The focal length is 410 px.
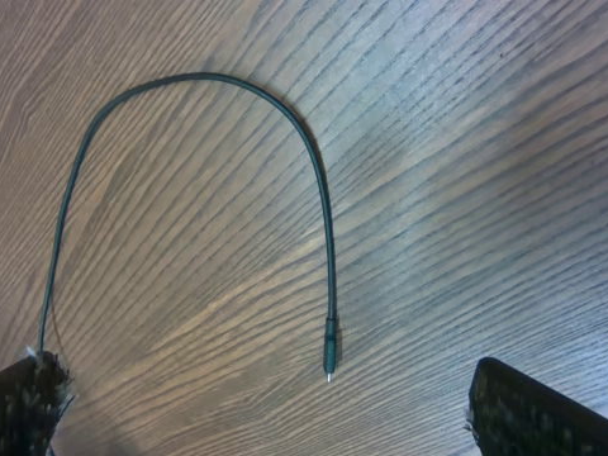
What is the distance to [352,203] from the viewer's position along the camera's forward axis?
0.781 feet

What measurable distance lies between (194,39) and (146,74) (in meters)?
0.04

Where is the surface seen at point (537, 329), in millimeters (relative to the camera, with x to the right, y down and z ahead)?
(123, 54, 225)

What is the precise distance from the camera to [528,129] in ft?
0.66

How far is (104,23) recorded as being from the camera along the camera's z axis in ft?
0.84

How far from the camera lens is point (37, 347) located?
1.250 ft

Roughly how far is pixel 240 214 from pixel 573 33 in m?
0.19

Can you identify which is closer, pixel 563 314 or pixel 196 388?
pixel 563 314

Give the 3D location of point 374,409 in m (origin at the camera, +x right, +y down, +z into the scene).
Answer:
(0.046, 0.119, 0.273)

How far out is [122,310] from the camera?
1.071ft

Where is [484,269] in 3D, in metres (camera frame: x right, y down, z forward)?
(0.095, 0.022, 0.225)

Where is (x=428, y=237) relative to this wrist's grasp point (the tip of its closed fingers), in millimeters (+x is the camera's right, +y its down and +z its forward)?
(75, -29, 135)

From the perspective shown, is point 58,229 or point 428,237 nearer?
point 428,237

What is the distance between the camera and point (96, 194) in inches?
11.83

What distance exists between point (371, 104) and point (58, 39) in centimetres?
22.4

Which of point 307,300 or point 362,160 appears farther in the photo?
point 307,300

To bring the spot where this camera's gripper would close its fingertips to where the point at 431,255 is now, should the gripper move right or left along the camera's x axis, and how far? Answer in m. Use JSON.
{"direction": "right", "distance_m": 0.077}

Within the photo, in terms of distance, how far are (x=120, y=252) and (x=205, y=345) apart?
9.7 cm

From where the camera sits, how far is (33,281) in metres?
0.35

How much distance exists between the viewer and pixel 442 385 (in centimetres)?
25.2

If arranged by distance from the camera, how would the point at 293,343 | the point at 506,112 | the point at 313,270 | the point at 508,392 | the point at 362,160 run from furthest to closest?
the point at 293,343 > the point at 313,270 > the point at 362,160 > the point at 506,112 > the point at 508,392

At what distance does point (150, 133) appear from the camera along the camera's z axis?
270mm

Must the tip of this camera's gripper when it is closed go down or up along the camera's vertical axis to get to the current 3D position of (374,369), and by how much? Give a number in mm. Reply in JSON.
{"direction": "down", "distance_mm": 55}

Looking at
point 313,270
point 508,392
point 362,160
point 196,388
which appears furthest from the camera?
point 196,388

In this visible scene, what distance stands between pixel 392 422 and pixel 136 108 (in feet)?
0.88

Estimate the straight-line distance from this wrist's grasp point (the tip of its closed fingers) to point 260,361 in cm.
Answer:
20.9

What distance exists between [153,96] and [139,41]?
0.115 feet
